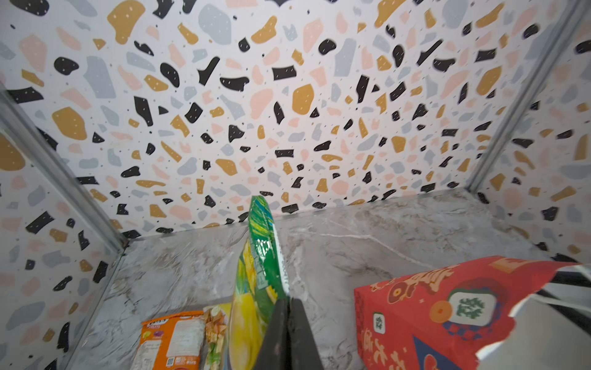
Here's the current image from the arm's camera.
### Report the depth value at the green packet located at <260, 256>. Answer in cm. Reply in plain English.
The camera is 11.1 cm from the green packet located at <260, 256>.

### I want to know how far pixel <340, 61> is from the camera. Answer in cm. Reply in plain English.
46.4 cm.

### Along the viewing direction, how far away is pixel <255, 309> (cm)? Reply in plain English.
10.3 cm, roughly.

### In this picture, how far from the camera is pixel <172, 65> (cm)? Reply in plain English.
It's about 41.3 cm away.

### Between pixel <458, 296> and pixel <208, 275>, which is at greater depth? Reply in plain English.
Pixel <208, 275>.

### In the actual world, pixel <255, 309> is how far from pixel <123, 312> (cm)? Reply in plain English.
Somewhere around 55.1 cm.

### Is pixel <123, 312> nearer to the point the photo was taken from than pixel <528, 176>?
Yes

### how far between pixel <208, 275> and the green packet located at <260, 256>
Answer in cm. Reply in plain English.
Approximately 48.9 cm.

